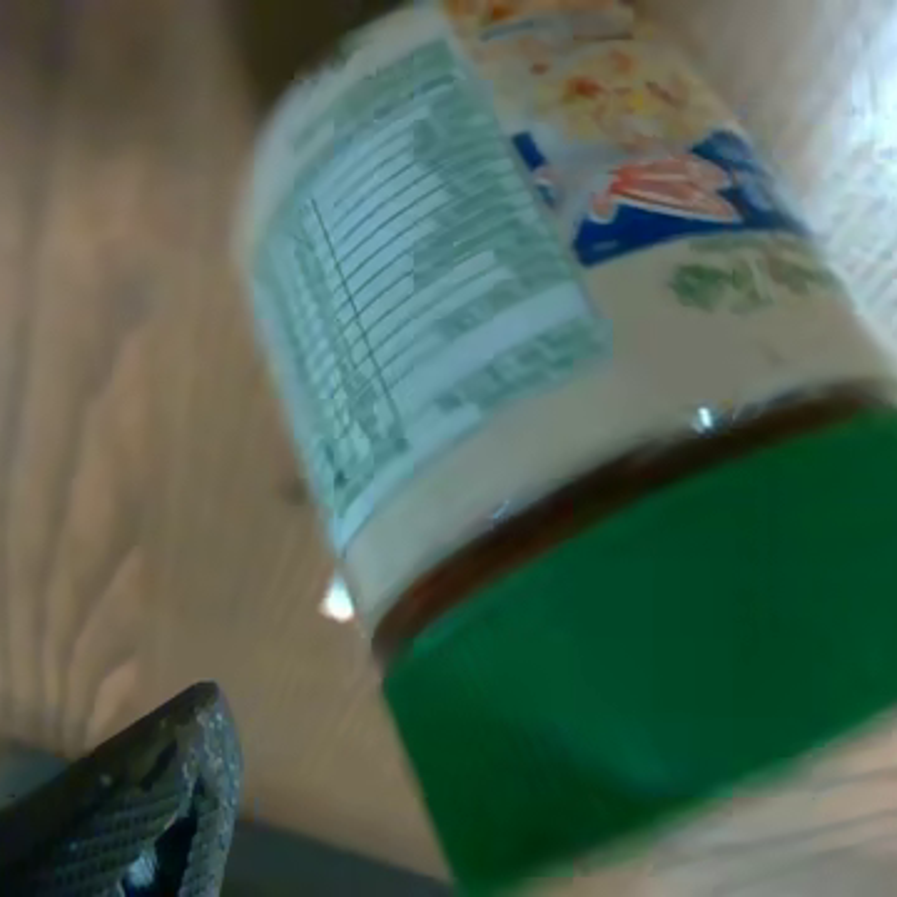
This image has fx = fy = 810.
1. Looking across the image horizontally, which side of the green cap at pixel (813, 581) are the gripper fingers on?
left
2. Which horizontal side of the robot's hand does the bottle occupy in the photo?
right
